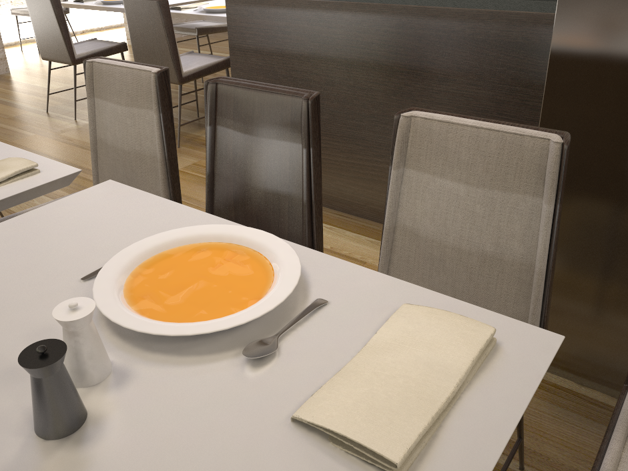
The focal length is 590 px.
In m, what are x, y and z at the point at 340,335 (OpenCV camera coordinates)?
(0.04, 0.14, 0.84)

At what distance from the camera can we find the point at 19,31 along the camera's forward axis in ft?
22.3

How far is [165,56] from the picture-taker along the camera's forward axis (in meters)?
3.56

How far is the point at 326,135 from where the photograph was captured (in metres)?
2.76

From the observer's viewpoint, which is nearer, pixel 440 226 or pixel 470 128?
pixel 470 128

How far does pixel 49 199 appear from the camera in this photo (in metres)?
3.11

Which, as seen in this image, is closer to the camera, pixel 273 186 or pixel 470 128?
pixel 470 128

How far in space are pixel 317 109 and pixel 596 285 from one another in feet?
3.03

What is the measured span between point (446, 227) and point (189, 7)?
340 cm

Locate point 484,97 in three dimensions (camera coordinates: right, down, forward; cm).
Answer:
(65, -53, 224)

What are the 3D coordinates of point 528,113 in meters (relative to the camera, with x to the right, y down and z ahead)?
(0.79, -0.45, 2.17)

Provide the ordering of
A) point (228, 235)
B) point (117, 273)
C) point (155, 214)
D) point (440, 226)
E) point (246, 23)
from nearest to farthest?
point (117, 273), point (228, 235), point (155, 214), point (440, 226), point (246, 23)

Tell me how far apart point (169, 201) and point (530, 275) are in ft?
2.51

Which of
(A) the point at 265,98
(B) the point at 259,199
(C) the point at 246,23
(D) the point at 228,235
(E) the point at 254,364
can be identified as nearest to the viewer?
(E) the point at 254,364

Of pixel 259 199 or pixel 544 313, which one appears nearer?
pixel 544 313

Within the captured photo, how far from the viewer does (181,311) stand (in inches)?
33.9

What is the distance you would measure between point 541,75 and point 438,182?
107cm

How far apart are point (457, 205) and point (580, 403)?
879 mm

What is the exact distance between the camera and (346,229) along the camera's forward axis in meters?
2.73

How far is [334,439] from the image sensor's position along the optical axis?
67 centimetres

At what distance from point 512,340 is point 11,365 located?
68 centimetres

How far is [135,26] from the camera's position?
3.59 m

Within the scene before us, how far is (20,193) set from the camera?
4.28 ft
